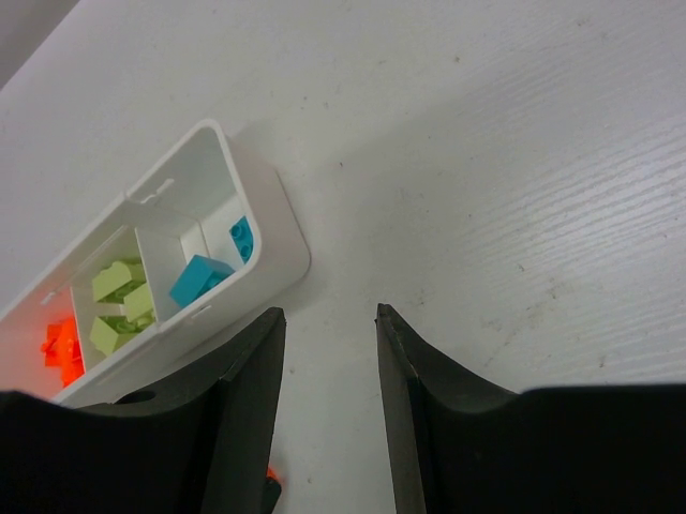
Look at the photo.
**Give the depth of the surface at column 405, row 116 relative to the camera.**
9.6in

**Give the depth of the surface at column 619, row 69 relative to the camera.**
7.6in

**Give the depth of the surface at column 337, row 277 relative to the camera.**
10.0in

**Give the depth of the surface at column 114, row 54 relative to the camera.**
16.3in

